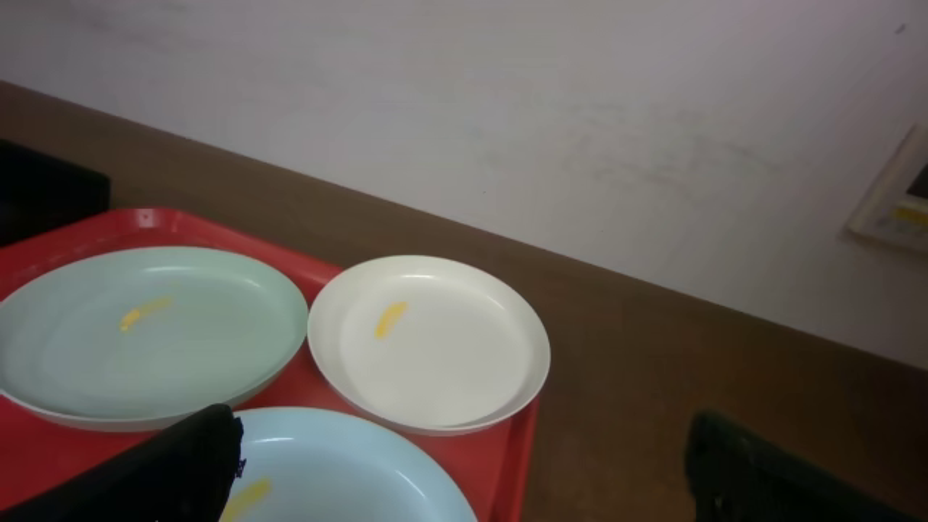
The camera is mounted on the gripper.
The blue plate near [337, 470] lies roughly 8.3 inches from the fingertips.
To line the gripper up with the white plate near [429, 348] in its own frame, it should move 1.0 inches to the left and 5.9 inches down.
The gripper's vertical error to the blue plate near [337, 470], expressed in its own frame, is 6.1 inches down.
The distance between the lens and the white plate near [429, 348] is 14.8 inches.
